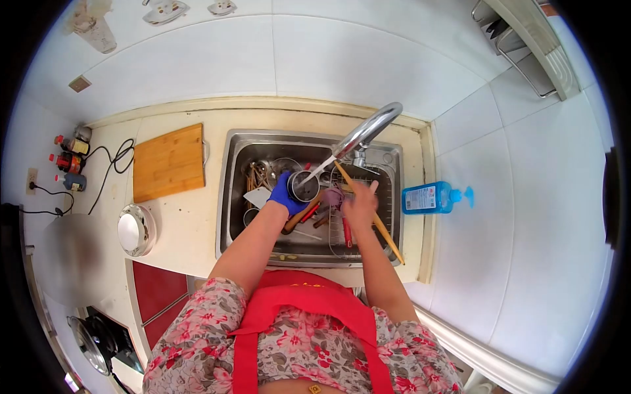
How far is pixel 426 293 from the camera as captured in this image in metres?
0.580

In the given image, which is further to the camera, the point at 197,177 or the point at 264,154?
the point at 264,154

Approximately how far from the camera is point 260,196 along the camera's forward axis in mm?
747

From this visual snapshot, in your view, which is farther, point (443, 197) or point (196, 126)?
point (196, 126)

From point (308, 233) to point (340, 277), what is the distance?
0.882 feet

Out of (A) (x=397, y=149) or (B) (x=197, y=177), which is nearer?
(B) (x=197, y=177)

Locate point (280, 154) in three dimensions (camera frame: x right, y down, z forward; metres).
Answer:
(-0.127, -0.188, 0.841)

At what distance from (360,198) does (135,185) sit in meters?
0.790

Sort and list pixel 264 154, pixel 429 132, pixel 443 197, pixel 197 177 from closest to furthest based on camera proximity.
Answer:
pixel 443 197, pixel 197 177, pixel 429 132, pixel 264 154

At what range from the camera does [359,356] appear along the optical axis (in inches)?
7.46

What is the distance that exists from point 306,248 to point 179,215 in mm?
508

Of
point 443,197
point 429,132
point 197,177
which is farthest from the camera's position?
point 429,132

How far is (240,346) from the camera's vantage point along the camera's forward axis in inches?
6.51

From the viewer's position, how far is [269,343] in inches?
7.22

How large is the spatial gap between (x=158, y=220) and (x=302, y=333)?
0.628m

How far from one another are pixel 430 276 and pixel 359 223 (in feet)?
1.241

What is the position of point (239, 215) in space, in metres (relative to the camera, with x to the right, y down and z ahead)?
(-0.261, 0.060, 0.719)

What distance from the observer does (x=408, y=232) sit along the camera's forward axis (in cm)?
66.1

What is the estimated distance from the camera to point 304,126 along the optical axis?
668mm

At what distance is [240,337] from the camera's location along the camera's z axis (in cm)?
18.2

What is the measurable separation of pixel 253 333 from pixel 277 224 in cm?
26.5

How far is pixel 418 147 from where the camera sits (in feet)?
2.247

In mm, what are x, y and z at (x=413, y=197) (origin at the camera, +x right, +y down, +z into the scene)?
(329, -5, 585)
